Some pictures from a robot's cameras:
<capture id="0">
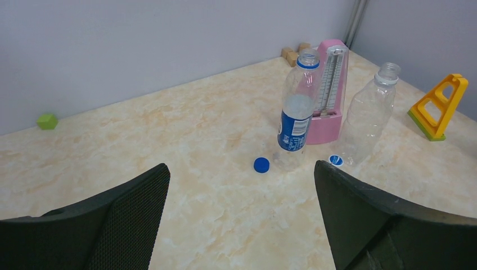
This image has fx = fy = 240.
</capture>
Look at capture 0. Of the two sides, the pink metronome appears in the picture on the right.
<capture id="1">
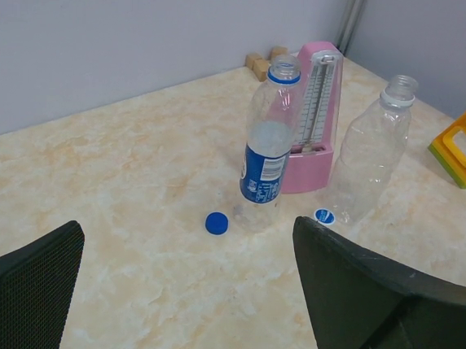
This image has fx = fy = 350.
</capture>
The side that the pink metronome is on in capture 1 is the right.
